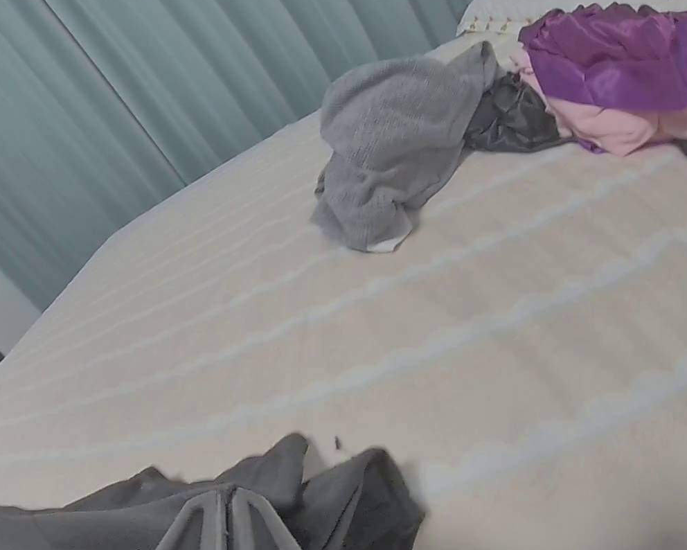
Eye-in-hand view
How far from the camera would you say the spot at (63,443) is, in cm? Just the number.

27.5

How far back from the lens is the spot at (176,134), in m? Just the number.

1.441

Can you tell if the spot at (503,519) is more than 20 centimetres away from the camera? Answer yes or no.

no

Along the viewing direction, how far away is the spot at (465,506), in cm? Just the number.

14.2

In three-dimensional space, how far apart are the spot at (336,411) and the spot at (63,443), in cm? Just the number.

31.1

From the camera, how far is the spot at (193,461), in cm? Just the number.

21.0

